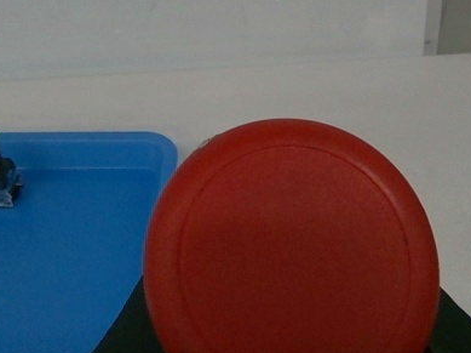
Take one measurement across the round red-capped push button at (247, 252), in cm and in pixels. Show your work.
Physical size ≈ 3.8 cm
Edge pixels: (145, 252), (435, 252)
Apparent size = 435 - 145 = 290 px
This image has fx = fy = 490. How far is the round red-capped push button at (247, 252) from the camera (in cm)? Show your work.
Depth = focal length * physical size / apparent size = 490 * 3.8 / 290 = 6.4 cm
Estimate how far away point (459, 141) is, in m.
0.516
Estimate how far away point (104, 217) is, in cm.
43.6
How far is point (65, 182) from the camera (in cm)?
46.7
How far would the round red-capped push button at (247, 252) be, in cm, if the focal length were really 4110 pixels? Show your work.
Depth = focal length * physical size / apparent size = 4110 * 3.8 / 290 = 53.9 cm
